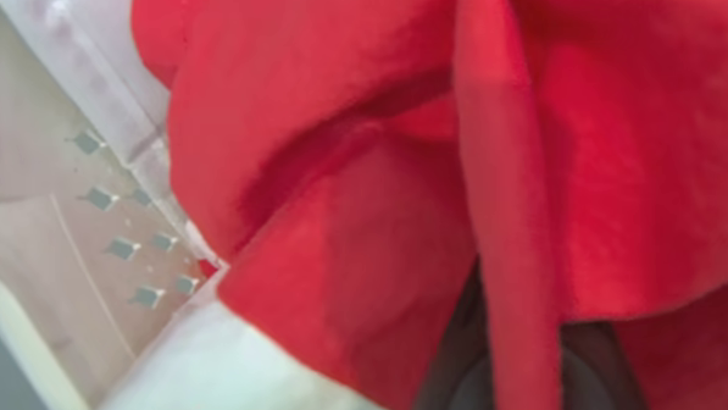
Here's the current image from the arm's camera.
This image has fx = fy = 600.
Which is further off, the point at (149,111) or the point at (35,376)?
the point at (149,111)
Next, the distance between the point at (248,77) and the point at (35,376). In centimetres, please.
6.6 centimeters
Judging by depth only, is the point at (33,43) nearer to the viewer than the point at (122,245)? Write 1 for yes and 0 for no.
1
